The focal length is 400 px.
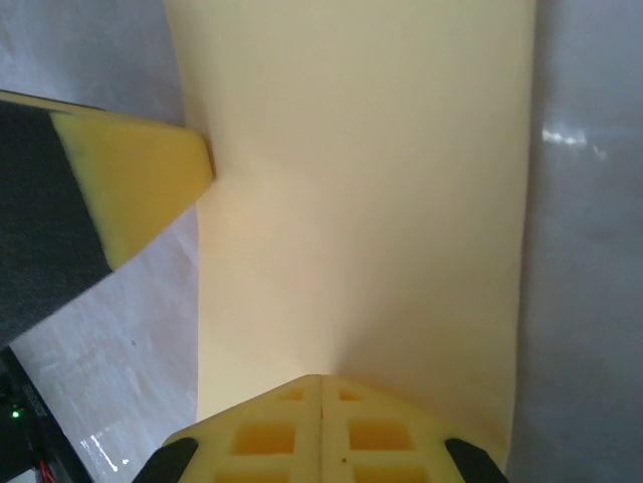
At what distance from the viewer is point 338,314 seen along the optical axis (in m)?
0.095

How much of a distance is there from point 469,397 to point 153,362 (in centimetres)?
13.7

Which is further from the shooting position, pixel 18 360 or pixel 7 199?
pixel 18 360

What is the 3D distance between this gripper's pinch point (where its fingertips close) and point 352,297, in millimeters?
24

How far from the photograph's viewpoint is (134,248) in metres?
0.082

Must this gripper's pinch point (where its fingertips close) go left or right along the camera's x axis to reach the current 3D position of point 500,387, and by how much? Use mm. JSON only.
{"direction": "right", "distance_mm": 33}

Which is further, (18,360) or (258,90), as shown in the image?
(18,360)

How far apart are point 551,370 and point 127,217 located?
0.276 feet

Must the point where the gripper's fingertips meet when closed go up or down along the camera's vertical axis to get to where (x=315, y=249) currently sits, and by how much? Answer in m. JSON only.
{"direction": "up", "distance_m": 0.035}

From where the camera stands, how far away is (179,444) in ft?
0.202

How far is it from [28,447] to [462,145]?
1.364 feet

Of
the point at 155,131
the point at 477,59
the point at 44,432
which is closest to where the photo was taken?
the point at 477,59

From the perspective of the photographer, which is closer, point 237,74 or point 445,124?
point 445,124

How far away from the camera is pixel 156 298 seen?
15.3 centimetres

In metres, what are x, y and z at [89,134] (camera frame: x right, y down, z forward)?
(-0.042, -0.020, 0.071)

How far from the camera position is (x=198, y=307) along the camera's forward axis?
0.134 meters

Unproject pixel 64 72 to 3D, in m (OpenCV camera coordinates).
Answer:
(-0.106, -0.071, 0.160)

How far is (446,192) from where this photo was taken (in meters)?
0.072

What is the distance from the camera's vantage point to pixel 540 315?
0.066 meters

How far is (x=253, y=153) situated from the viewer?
101 millimetres

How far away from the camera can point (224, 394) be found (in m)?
0.135

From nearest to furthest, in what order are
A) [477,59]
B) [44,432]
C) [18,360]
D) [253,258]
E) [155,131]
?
[477,59], [155,131], [253,258], [44,432], [18,360]

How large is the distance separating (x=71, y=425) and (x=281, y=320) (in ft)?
0.876

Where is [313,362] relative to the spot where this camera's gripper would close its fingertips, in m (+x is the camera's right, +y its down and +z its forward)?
(-0.003, -0.005, 0.010)

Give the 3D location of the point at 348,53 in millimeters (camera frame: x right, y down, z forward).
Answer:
(5, -38, 78)

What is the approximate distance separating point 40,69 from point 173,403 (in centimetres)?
15.8

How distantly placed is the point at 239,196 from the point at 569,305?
0.080 metres
